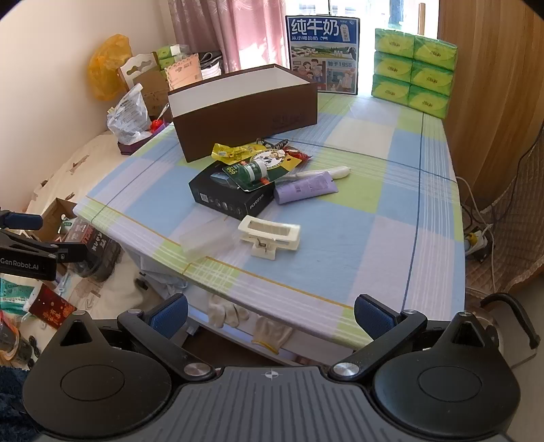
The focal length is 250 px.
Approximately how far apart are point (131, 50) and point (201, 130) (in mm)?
1758

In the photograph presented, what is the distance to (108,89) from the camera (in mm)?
1243

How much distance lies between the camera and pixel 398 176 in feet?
1.459

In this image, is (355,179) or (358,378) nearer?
(358,378)

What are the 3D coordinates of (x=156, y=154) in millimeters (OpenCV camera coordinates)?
(-282, -202, 578)

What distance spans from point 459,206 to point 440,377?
0.468 metres

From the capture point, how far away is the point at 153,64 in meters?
1.331

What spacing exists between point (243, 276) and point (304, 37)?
0.713m

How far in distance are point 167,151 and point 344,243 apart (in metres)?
0.477

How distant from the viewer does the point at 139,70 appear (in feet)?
4.273

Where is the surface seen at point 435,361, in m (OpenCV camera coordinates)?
(0.045, 0.035, 0.052)

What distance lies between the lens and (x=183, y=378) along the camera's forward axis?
5.3 centimetres

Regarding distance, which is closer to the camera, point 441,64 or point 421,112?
point 441,64

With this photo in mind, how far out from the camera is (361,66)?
2.213 feet

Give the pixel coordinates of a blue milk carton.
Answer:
(323, 54)

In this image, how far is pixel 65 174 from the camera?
120.6 centimetres

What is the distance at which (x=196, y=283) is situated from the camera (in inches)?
13.79

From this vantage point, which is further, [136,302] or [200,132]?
[136,302]
